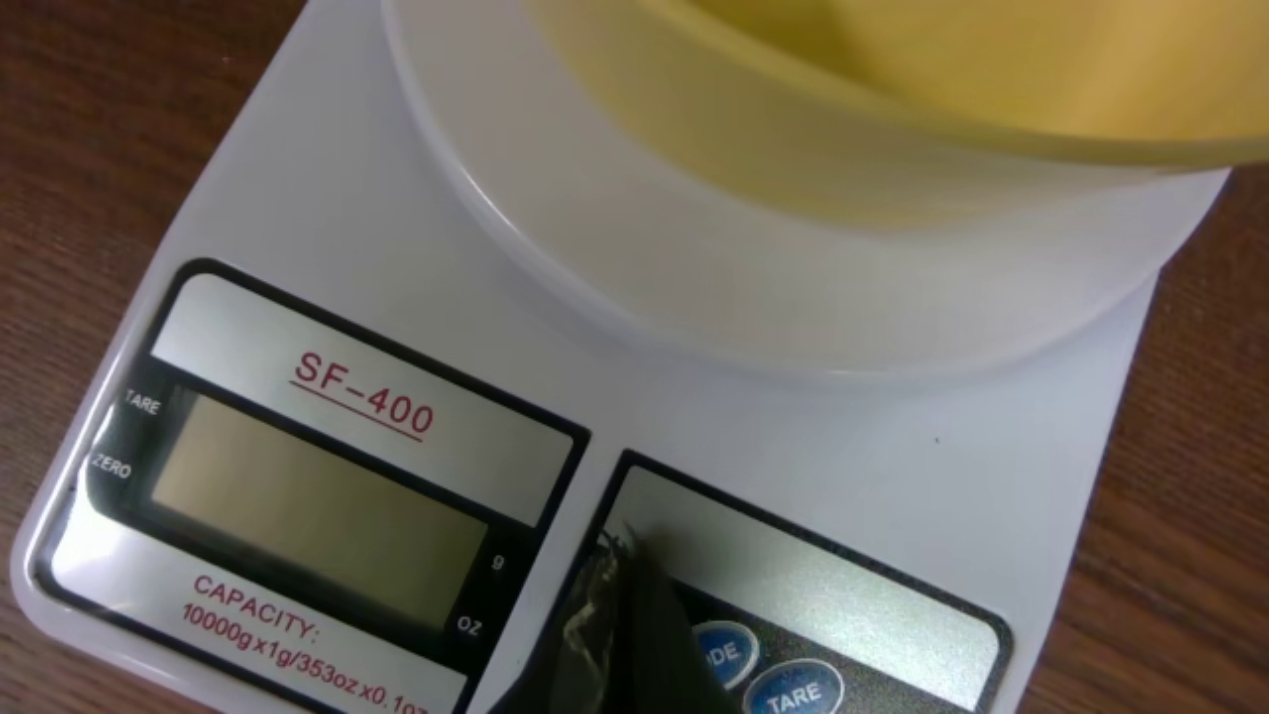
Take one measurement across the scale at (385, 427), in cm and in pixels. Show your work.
True size ≈ 15.4 cm
Edge pixels: (136, 299), (1076, 527)
Size in the image = √((1076 - 136)² + (527 - 299)²) = 967 px
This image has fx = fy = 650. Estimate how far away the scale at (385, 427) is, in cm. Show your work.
Distance from the camera = focal length · true size / size in the image = 650 · 15.4 / 967 = 10.4 cm
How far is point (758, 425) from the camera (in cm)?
10.1
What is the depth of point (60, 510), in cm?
9.7
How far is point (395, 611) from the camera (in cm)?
9.8
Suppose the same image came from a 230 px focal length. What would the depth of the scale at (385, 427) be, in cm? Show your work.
Distance from the camera = focal length · true size / size in the image = 230 · 15.4 / 967 = 3.7 cm
